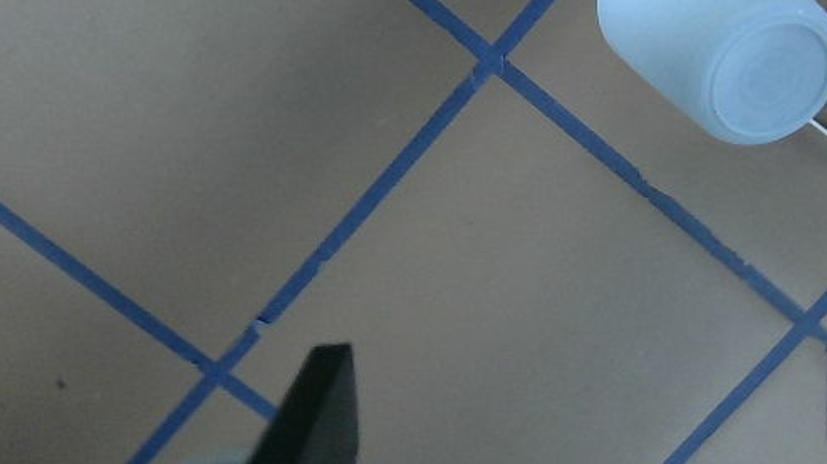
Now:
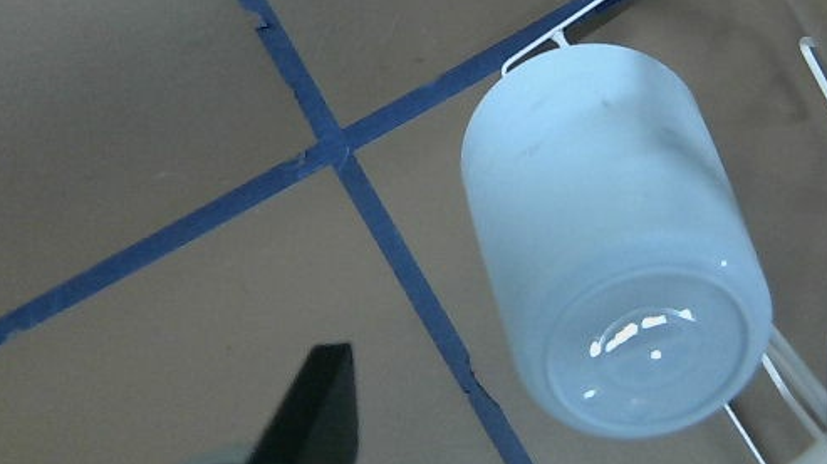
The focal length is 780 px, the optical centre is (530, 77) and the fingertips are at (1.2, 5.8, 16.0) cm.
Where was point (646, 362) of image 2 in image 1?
[772, 87]
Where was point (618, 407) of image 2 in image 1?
[762, 121]
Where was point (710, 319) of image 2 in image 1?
[801, 47]
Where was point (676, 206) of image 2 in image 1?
out of view
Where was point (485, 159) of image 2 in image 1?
[624, 15]
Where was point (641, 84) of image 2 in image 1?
out of view
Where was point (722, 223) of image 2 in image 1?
out of view
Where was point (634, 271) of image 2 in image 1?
[748, 33]
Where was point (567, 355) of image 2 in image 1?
[724, 99]
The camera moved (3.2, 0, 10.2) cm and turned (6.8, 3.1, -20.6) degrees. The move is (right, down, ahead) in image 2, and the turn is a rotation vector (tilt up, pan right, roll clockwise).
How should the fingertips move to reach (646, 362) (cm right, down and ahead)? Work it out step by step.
In image 1: (772, 87)
Lens distortion: small
With the camera's turn undone = (772, 87) rotated by (-6.8, -3.1, 20.6) degrees = (695, 255)
Shift in y = 255 - 362 = -107 px
Pixels from centre = 255 - 77 = 178 px
Depth = (focal length * move down - pixels from centre * move ahead) / shift = (780 * 0 - 178 * 10.2) / (-107) = (0 - 1815.6) / (-107) = -1815.6 / (-107) = 17.0 cm
Right of the camera = (x - centre x) * depth / focal length = (646 - 530) * 17.0 / 780 = 2.5 cm
Down from the camera = (y - centre y) * depth / focal length = (362 - 77) * 17.0 / 780 = 6.2 cm
Offset = (right, down, depth) - fingertips = (2.5, 6.2, 17.0) - (1.2, 5.8, 16.0) = (1.3, 0.4, 1.0) cm
Is that point where the fingertips would close? maybe
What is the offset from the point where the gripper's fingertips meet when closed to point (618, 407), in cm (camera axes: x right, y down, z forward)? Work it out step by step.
In image 1: (762, 121)
Lens distortion: small
With the camera's turn undone = (762, 121) rotated by (-6.8, -3.1, 20.6) degrees = (675, 284)
Shift in y = 284 - 407 = -123 px
Pixels from centre = 284 - 77 = 207 px
Depth = (focal length * move down - pixels from centre * move ahead) / shift = (780 * 0 - 207 * 10.2) / (-123) = (0 - 2111.4) / (-123) = -2111.4 / (-123) = 17.2 cm
Right of the camera = (x - centre x) * depth / focal length = (618 - 530) * 17.2 / 780 = 1.9 cm
Down from the camera = (y - centre y) * depth / focal length = (407 - 77) * 17.2 / 780 = 7.3 cm
Offset = (right, down, depth) - fingertips = (1.9, 7.3, 17.2) - (1.2, 5.8, 16.0) = (0.7, 1.5, 1.2) cm
Is that point where the fingertips would close? maybe
